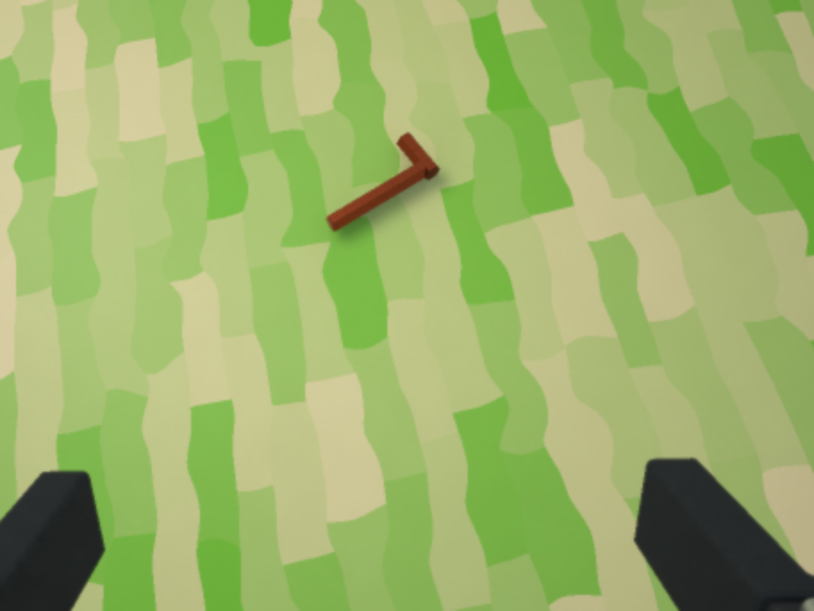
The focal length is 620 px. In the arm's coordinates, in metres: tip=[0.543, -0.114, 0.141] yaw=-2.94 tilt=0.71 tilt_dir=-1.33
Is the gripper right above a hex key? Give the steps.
Hex key: at (390, 186)
Where the gripper would land if lowered straight down: (378, 533)
Gap right in the image ≈ 0.010 m
Gap up in the image ≈ 0.134 m
Image right, in the arm's axes = (cos(yaw), sin(yaw)) = (cos(-2.94), sin(-2.94)) = (-0.980, -0.200)
Image up, in the arm's axes = (-sin(yaw), cos(yaw)) = (0.200, -0.980)
Move = gap right × image right + gap up × image up = 0.010 × (-0.980, -0.200) + 0.134 × (0.200, -0.980) = (0.017, -0.133) m
New position = tip + move = (0.543, -0.114) + (0.017, -0.133) = (0.560, -0.247) m
Length of the move = √(0.017² + (-0.133)²) = 0.134 m
Lined up (within 0.02 m)? 0.134 ≥ 0.02, so no
